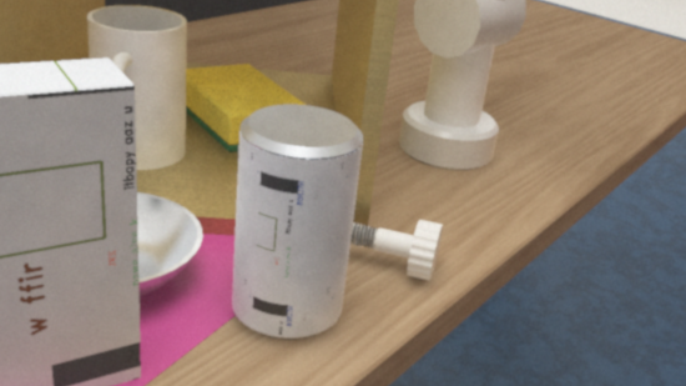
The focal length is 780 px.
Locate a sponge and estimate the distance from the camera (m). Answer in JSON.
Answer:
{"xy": [230, 99], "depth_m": 0.648}

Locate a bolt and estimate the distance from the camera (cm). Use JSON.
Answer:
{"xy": [404, 245], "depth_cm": 51.5}

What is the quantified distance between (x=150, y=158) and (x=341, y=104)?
0.177 meters

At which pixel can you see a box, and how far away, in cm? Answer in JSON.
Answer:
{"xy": [14, 230], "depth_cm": 34.0}

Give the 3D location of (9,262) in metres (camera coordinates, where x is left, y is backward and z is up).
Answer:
(0.143, -0.345, -0.030)

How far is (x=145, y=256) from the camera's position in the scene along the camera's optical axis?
50.6 centimetres

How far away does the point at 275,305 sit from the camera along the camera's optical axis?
17.16 inches

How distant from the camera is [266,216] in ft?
1.355

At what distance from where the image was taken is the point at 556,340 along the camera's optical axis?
1738 mm

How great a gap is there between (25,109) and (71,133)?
0.021 metres

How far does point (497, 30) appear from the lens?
640 millimetres

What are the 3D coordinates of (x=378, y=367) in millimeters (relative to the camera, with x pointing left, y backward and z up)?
(-21, -444, -100)

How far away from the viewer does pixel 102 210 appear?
35.7cm

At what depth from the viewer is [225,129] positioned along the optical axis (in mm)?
631

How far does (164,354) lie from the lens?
431mm

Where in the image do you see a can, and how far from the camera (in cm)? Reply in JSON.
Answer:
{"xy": [293, 219], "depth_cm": 41.0}
